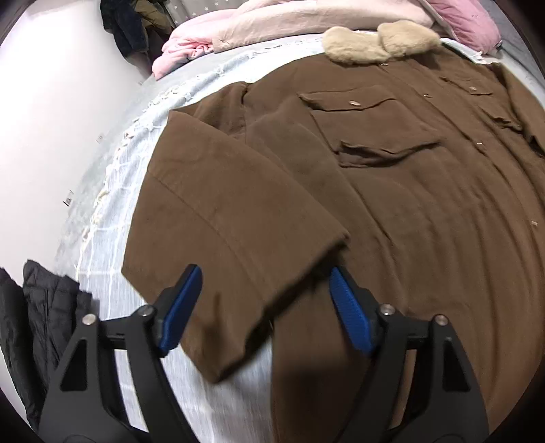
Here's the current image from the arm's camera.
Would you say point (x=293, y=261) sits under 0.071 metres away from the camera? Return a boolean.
false
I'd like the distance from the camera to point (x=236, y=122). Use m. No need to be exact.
about 0.19 metres
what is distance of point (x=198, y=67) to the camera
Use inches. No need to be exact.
about 19 inches
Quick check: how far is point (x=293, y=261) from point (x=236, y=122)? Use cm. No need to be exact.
about 15 centimetres
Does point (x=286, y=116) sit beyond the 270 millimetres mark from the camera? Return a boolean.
false
